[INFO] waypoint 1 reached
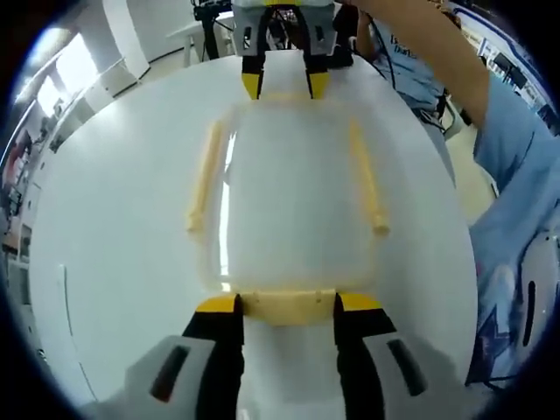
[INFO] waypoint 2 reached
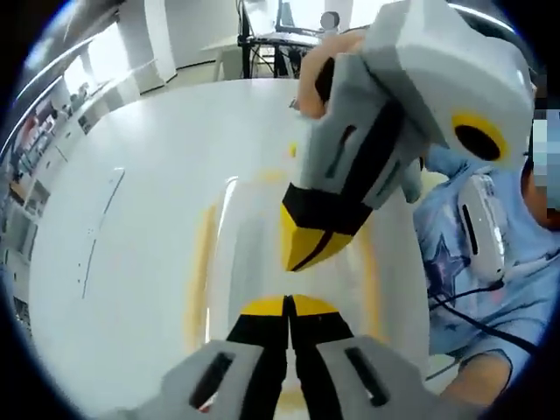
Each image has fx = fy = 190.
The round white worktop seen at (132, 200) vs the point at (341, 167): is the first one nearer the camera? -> No
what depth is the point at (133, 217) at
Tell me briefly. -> 233mm, roughly.
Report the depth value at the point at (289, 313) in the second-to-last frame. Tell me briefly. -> About 101mm from the camera.
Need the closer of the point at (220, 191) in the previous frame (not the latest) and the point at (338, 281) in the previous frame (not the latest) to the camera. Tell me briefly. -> Looks like the point at (338, 281) in the previous frame (not the latest).
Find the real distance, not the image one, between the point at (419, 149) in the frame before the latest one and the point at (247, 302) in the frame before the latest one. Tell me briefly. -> About 235mm.
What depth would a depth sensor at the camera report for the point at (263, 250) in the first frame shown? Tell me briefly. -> Roughly 131mm.
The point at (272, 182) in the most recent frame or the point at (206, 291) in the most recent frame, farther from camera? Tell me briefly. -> The point at (272, 182) in the most recent frame is the farther one.
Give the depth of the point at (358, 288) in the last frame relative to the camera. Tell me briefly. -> 196mm, roughly.
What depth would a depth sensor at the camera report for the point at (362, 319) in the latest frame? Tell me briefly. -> The point at (362, 319) in the latest frame sits about 176mm away.
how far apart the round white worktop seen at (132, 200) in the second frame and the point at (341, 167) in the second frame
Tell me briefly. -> The distance is about 344mm.
